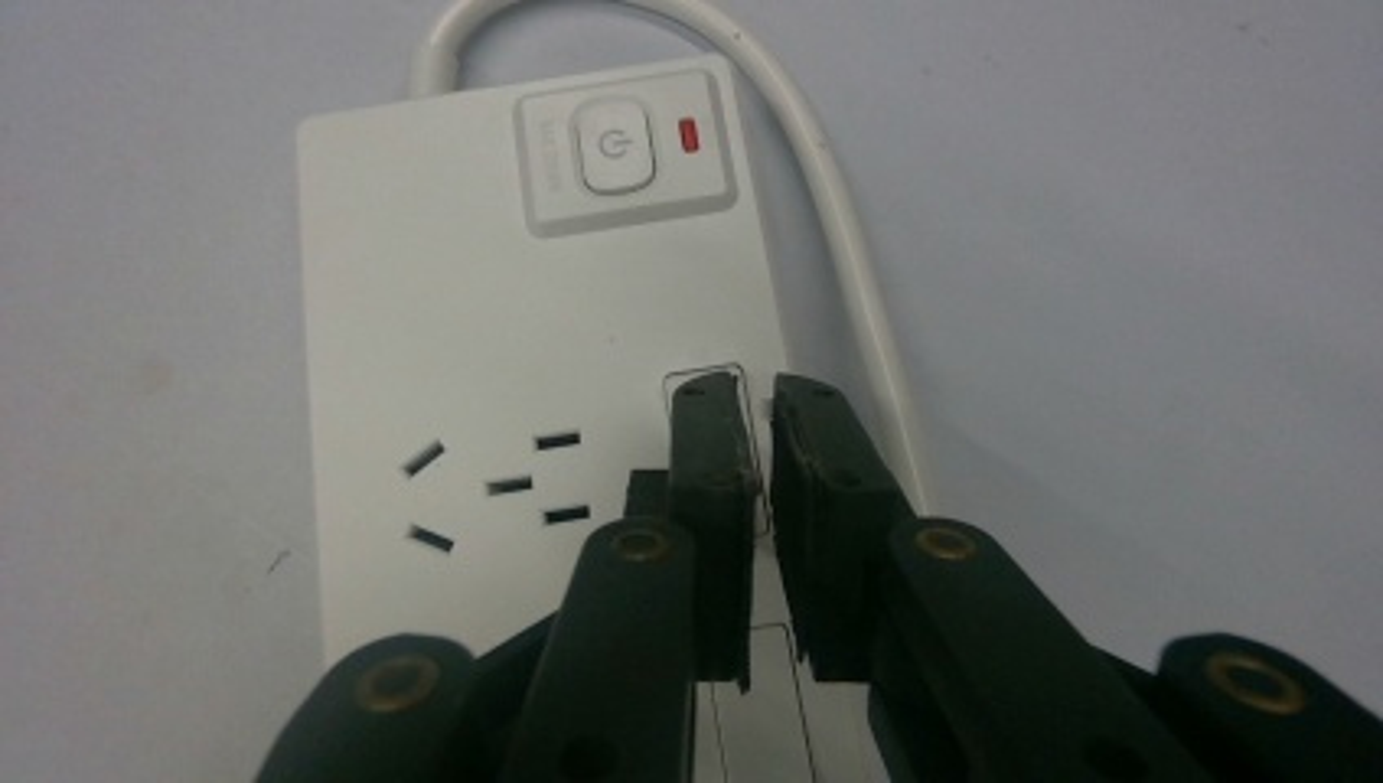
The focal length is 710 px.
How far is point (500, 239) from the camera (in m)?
0.128
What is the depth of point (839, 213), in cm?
14.4
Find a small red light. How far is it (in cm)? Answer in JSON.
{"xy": [689, 122], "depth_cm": 12.9}
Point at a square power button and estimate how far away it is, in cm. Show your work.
Location: (618, 171)
Endpoints: (522, 169), (725, 137)
Size in the image = sqrt((725 - 522)^2 + (169 - 137)^2) = 206 px
Physical size ≈ 3.7 cm
Depth = focal length * physical size / size in the image = 710 * 3.7 / 206 = 12.8 cm
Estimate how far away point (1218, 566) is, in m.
0.139
